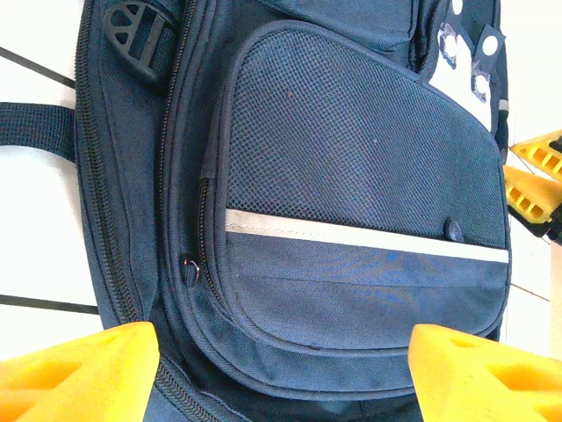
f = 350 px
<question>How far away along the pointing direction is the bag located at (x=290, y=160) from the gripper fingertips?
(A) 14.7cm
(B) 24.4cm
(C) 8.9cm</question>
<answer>(C) 8.9cm</answer>
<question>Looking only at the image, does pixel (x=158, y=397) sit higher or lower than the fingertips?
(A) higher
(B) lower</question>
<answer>(B) lower</answer>
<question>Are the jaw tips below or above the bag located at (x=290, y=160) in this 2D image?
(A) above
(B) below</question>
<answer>(B) below</answer>
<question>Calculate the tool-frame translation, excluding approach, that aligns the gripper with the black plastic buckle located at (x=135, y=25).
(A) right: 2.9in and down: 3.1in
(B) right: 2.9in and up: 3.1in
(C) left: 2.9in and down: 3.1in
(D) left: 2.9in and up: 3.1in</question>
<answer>(D) left: 2.9in and up: 3.1in</answer>
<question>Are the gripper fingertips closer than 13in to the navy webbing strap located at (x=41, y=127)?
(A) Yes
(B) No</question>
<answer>(A) Yes</answer>
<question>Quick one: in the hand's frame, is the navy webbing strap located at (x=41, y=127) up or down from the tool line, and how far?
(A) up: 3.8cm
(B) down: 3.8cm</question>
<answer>(A) up: 3.8cm</answer>
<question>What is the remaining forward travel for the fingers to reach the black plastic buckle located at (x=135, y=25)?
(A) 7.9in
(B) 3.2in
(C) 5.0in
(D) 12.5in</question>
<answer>(C) 5.0in</answer>
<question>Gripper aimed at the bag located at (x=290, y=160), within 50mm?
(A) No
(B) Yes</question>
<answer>(B) Yes</answer>
